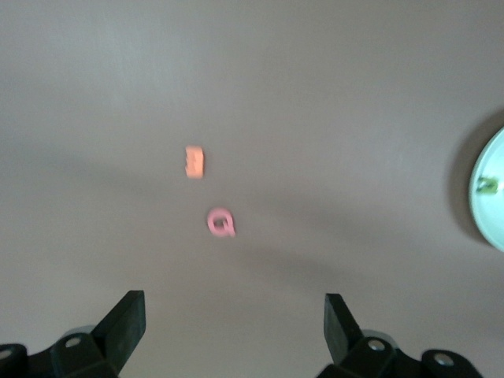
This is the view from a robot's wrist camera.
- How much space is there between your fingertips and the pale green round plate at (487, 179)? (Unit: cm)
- About 39.6 cm.
